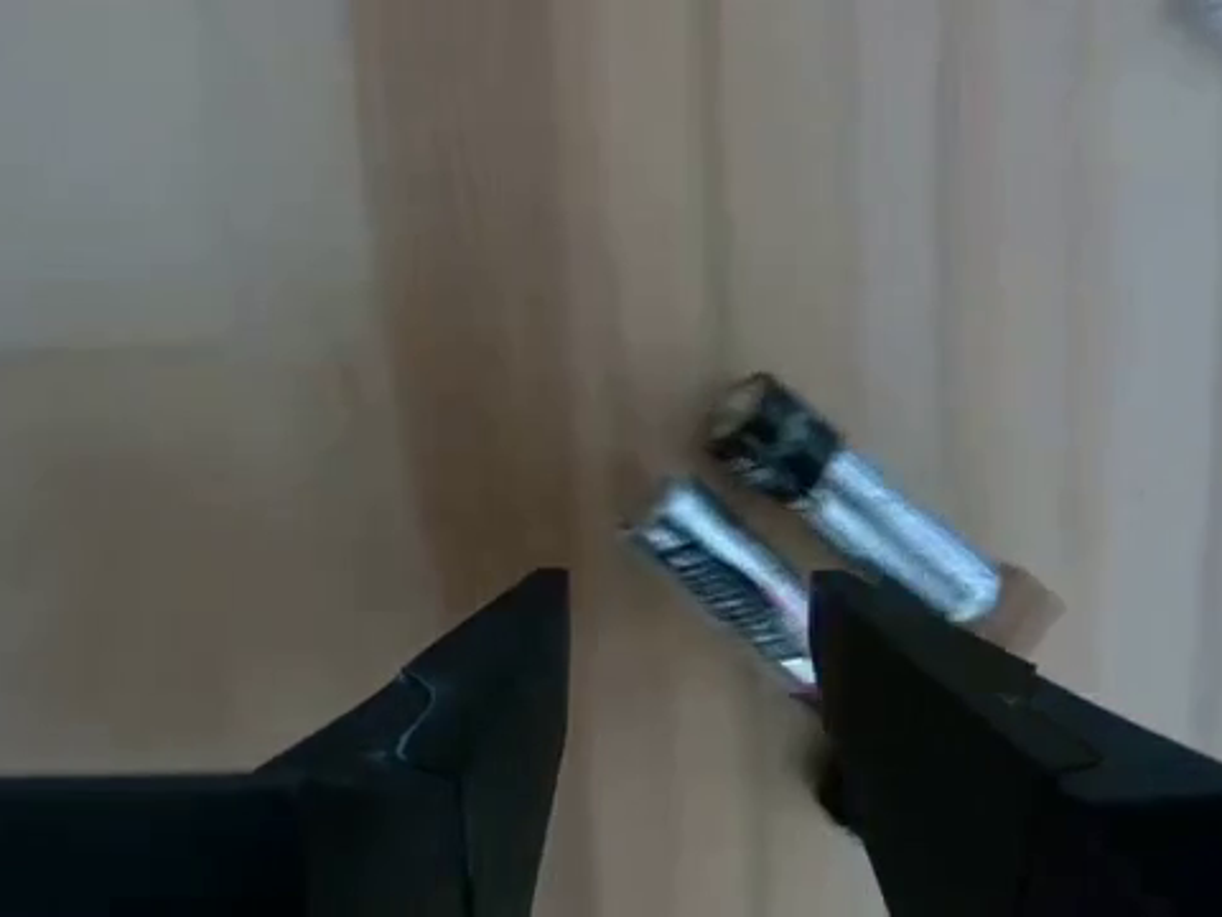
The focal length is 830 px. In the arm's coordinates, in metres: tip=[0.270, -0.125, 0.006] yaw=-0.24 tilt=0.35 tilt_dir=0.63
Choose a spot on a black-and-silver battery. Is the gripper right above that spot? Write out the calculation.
Black-and-silver battery: pixel (777, 444)
Where the gripper would land: (679, 602)
Offset right in the image ≈ 0.013 m
Offset up in the image ≈ 0.022 m
Image right, in the arm's axes = (cos(yaw), sin(yaw)) = (cos(-0.24), sin(-0.24)) = (0.971, -0.238)
Image up, in the arm's axes = (-sin(yaw), cos(yaw)) = (0.238, 0.971)
Move = offset right × image right + offset up × image up = 0.013 × (0.971, -0.238) + 0.022 × (0.238, 0.971) = (0.018, 0.018) m
New position = tip + move = (0.270, -0.125) + (0.018, 0.018) = (0.288, -0.107) m
Length of the move = √(0.018² + 0.018²) = 0.025 m
Lined up (within 0.02 m)? 0.025 ≥ 0.02, so no
